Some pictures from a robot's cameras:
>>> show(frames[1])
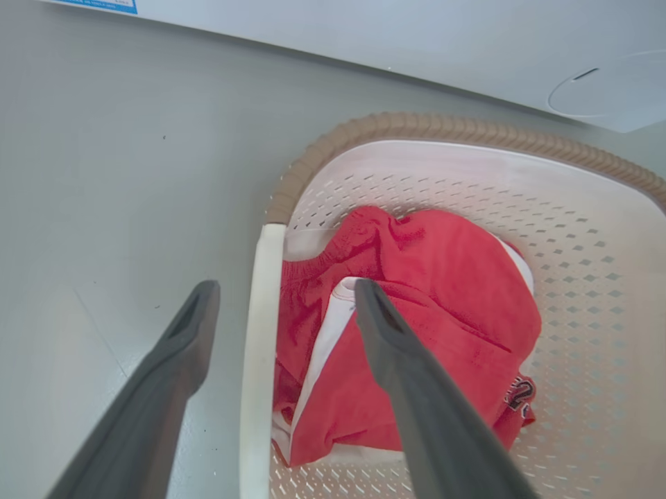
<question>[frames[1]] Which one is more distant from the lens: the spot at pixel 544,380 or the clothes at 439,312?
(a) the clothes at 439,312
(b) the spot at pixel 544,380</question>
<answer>b</answer>
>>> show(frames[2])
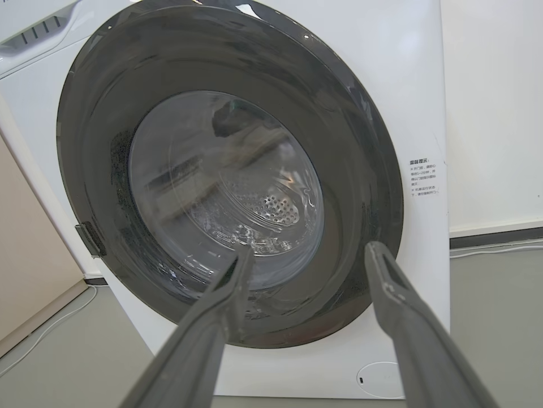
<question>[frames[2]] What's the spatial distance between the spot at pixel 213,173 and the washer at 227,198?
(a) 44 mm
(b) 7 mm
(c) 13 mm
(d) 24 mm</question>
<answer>a</answer>
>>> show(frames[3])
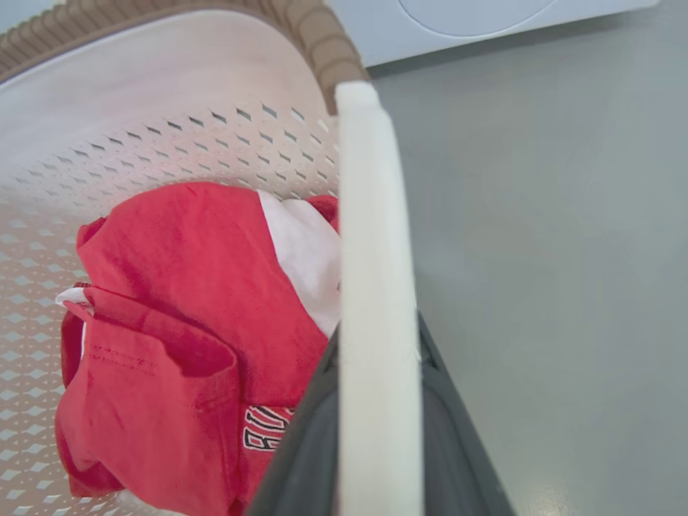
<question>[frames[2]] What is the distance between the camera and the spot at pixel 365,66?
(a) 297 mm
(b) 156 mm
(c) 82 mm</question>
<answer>a</answer>
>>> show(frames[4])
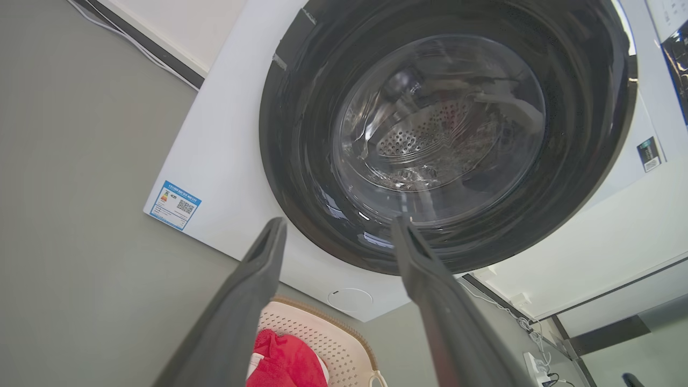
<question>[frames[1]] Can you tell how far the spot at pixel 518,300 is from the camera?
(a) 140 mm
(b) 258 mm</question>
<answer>b</answer>
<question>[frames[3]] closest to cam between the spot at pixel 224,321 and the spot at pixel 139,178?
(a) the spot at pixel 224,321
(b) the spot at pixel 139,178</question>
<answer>a</answer>
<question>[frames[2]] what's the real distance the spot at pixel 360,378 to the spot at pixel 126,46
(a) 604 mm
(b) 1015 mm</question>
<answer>a</answer>
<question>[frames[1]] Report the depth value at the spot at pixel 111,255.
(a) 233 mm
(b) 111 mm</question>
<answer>a</answer>
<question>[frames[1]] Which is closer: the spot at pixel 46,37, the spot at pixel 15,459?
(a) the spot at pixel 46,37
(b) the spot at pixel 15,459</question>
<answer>b</answer>
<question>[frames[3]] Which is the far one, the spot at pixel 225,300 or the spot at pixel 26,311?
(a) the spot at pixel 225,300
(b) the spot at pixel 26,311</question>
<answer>b</answer>
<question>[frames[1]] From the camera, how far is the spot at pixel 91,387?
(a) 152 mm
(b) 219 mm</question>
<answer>b</answer>
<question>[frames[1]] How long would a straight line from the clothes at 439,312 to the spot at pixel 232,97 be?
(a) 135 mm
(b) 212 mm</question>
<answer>b</answer>
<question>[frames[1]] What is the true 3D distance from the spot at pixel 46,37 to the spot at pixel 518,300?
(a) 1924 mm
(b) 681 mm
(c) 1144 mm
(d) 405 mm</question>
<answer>d</answer>
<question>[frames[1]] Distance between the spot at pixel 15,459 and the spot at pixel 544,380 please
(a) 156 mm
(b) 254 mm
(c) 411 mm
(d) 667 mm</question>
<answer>c</answer>
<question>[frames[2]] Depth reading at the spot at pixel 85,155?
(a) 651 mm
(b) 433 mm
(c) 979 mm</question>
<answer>b</answer>
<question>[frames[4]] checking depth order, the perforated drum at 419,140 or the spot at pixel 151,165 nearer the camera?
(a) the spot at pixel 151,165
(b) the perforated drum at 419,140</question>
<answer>b</answer>
